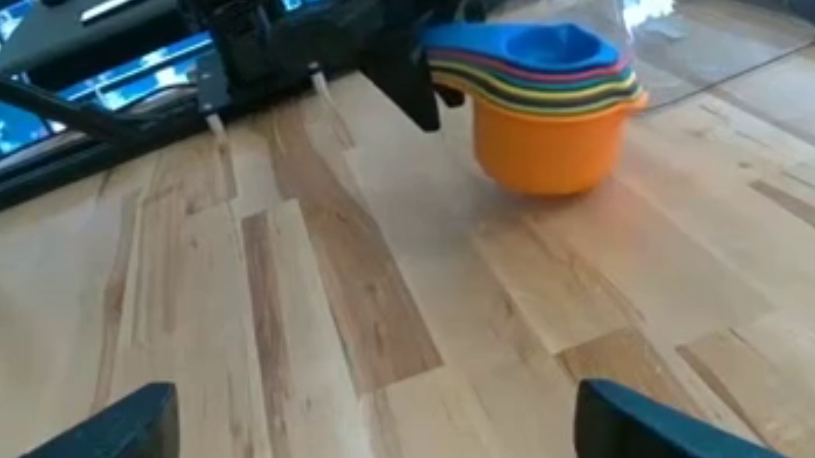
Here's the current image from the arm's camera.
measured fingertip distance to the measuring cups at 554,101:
31.5 centimeters
